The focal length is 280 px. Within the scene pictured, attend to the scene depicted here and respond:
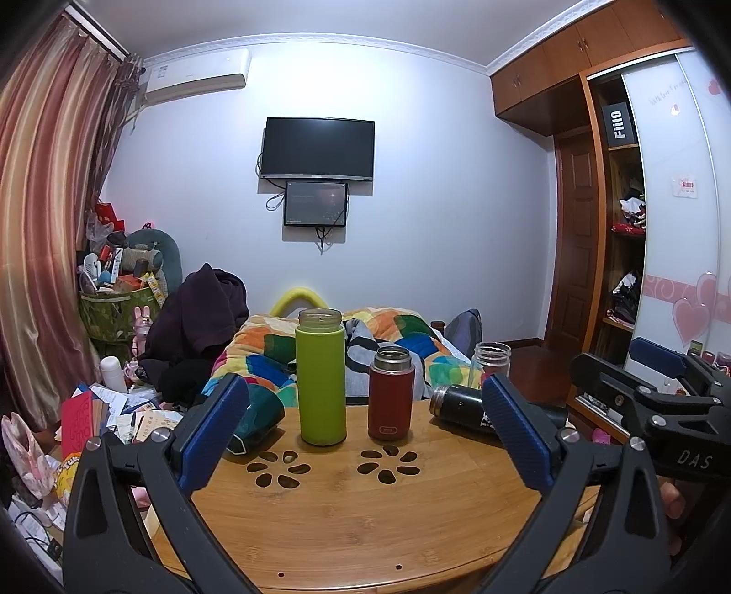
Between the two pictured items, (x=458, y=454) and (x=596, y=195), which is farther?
(x=596, y=195)

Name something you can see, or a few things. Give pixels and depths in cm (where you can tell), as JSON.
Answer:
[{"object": "colourful quilt", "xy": [394, 338]}, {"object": "tall green cup", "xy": [320, 377], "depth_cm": 32.8}, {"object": "green basket", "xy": [114, 315]}, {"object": "shorter red cup", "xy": [392, 393], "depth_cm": 34.3}, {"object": "round wooden table", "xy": [365, 525], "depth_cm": 20.4}, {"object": "wardrobe", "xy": [639, 228]}]

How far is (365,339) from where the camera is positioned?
2.512 ft

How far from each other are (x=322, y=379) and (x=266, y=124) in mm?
1829

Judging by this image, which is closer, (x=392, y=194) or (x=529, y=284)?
(x=392, y=194)

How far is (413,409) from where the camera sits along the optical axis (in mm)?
445

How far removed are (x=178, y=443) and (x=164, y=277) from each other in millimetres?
1888

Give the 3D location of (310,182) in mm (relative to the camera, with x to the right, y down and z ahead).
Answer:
(-359, -726, 1676)

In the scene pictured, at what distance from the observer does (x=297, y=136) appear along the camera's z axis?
5.227 ft

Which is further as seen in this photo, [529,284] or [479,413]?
[529,284]

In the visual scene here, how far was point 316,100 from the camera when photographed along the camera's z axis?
1.606 m

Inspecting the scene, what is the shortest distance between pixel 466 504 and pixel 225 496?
25.9 centimetres

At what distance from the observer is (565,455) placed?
56 millimetres

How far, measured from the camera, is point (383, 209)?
1.858 metres

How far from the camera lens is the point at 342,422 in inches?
13.78

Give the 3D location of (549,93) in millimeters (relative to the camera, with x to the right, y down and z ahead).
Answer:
(1275, -1408, 1254)

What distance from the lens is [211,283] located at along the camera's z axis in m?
0.937

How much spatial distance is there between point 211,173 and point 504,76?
2.425m
